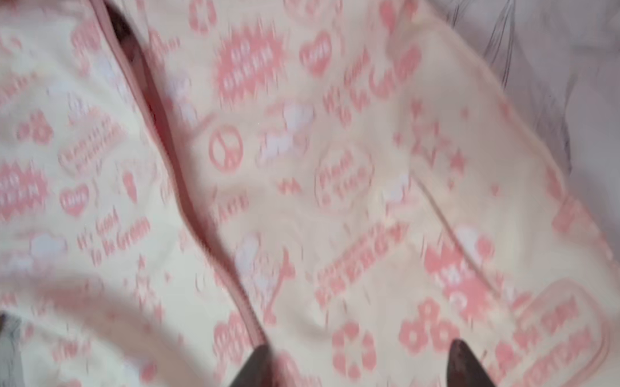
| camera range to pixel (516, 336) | 8.2 inches |
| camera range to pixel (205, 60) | 12.0 inches |
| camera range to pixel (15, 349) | 16.0 inches |
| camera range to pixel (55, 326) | 13.9 inches |
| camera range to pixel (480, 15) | 8.5 inches |
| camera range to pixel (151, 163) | 12.9 inches |
